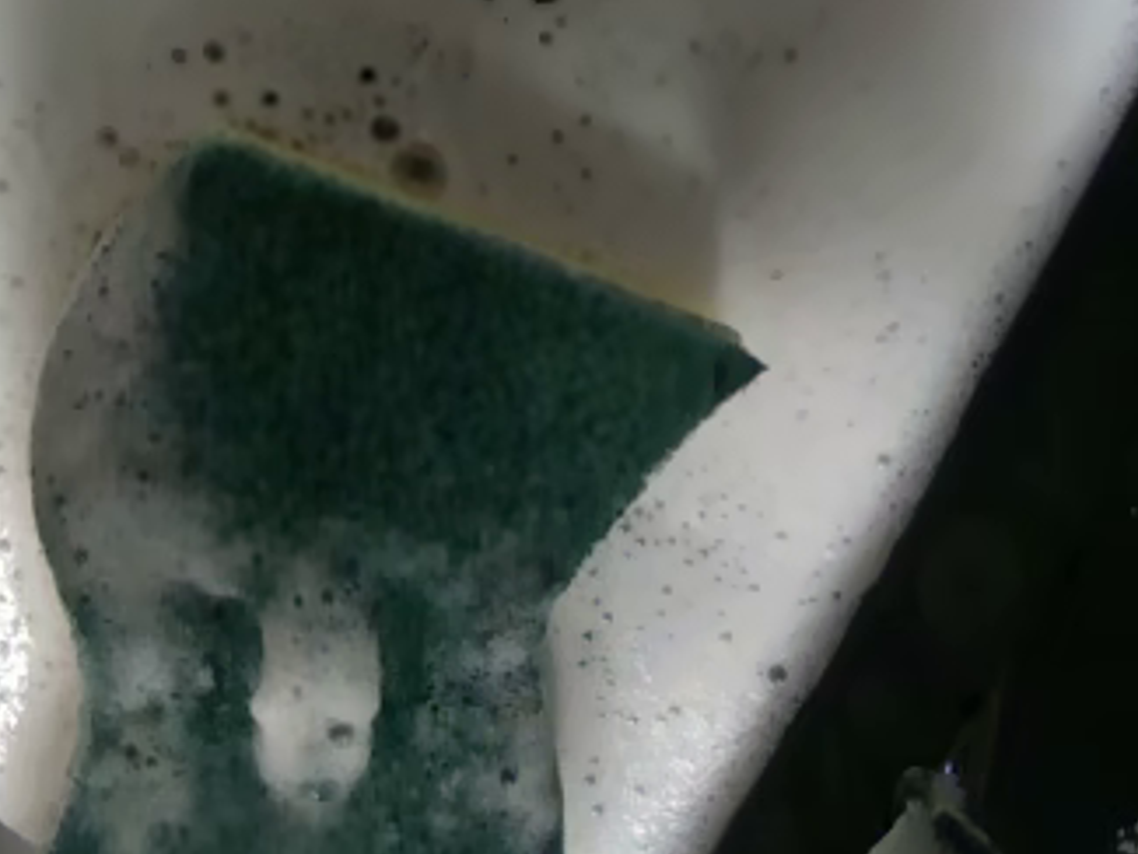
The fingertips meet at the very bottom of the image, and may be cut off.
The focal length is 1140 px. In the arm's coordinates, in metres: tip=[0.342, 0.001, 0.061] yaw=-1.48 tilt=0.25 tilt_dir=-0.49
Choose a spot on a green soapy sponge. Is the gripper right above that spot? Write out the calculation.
Green soapy sponge: at (355, 495)
Where the gripper would land: (381, 636)
Gap right in the picture ≈ -0.003 m
Gap up in the picture ≈ 0.017 m
Picture right, in the arm's axes = (cos(yaw), sin(yaw)) = (cos(-1.48), sin(-1.48)) = (0.091, -0.996)
Picture up, in the arm's axes = (-sin(yaw), cos(yaw)) = (0.996, 0.091)
Move = gap right * picture right + gap up * picture up = -0.003 * (0.091, -0.996) + 0.017 * (0.996, 0.091) = (0.017, 0.005) m
New position = tip + move = (0.342, 0.001) + (0.017, 0.005) = (0.359, 0.006) m
Length of the move = sqrt(0.017^2 + 0.005^2) = 0.018 m
Lined up (within 0.02 m)? 0.018 < 0.02, so yes
